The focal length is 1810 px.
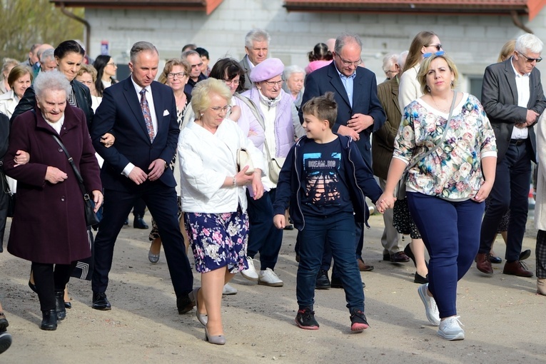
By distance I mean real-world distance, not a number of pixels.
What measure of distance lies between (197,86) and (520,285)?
4964 millimetres

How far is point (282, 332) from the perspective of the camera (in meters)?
12.7

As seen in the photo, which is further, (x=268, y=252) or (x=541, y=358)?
(x=268, y=252)

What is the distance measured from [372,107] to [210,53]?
2692 centimetres

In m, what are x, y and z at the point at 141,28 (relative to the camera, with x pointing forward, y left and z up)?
(43.55, 3.16, 3.68)

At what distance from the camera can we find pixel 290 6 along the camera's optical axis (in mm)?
41211

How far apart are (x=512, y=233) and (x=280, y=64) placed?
3.00m

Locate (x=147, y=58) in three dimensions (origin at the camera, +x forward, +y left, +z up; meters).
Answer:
(13.20, 0.92, 0.90)

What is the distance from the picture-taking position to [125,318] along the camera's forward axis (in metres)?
13.3

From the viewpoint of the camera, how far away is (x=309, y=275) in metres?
12.8

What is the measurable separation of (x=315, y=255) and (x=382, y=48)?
28352 mm

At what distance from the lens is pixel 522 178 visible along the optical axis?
16935mm

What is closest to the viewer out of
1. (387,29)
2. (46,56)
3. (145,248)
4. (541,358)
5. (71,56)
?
(541,358)

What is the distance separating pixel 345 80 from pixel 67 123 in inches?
152

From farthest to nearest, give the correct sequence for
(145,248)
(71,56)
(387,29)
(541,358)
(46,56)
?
(387,29) > (145,248) > (46,56) > (71,56) > (541,358)

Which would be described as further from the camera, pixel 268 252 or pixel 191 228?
pixel 268 252

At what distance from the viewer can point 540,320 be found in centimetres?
1358

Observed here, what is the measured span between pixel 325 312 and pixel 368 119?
2.21 metres

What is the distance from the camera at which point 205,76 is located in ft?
68.4

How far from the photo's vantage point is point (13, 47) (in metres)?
56.4

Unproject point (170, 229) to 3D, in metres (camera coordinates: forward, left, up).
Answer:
(13.42, 0.76, -0.35)

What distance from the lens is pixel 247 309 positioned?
14085mm

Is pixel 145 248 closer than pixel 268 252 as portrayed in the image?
No
